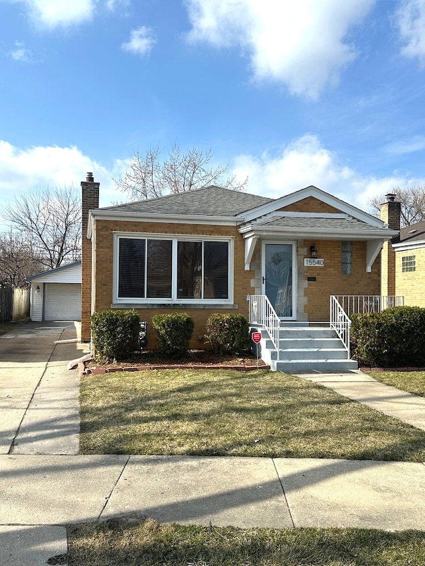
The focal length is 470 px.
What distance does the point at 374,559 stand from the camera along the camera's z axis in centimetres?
283

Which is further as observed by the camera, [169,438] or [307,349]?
[307,349]

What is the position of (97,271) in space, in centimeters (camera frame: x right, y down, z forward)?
(-275, -27, 1127)

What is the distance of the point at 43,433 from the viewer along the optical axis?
5.52 meters

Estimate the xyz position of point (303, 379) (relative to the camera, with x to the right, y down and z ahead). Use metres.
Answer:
(1.69, 1.79, 8.72)

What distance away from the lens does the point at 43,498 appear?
146 inches

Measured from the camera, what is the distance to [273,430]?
5.44 m

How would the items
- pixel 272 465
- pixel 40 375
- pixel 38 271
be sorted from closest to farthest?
pixel 272 465 → pixel 40 375 → pixel 38 271

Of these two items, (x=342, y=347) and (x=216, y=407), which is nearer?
(x=216, y=407)

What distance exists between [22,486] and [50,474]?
0.32m

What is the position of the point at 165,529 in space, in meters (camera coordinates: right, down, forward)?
(-0.32, 1.68, 3.19)

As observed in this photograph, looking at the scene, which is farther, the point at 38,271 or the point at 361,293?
the point at 38,271

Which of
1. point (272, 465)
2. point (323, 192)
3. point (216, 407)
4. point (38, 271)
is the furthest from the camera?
point (38, 271)

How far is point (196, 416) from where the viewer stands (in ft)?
19.8

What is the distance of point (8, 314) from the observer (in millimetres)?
27766

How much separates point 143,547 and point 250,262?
30.9 ft

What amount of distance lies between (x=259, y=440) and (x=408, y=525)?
2.02 metres

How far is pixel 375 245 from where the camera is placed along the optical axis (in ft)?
40.1

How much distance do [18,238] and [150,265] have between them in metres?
32.2

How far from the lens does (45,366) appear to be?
10.9m

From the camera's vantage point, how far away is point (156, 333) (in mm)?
10898

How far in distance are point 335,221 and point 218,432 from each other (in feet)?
27.4

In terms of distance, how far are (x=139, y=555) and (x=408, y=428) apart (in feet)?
12.7
